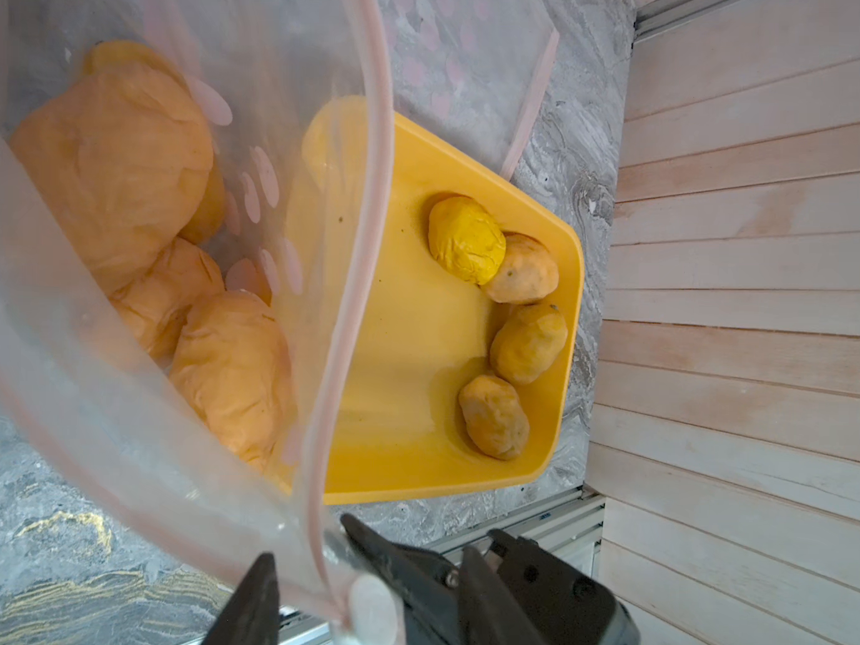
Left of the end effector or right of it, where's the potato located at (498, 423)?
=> right
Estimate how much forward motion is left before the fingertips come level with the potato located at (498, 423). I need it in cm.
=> 26.3 centimetres
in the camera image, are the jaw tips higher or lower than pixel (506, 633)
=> higher
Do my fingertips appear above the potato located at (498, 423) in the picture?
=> no
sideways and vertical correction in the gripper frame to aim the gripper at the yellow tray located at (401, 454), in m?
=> right: 0.030 metres; down: 0.178 metres
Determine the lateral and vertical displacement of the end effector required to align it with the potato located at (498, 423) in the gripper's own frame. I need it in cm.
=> right: 12.6 centimetres; down: 17.2 centimetres
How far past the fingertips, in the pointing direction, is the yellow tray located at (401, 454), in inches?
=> 9.0 inches
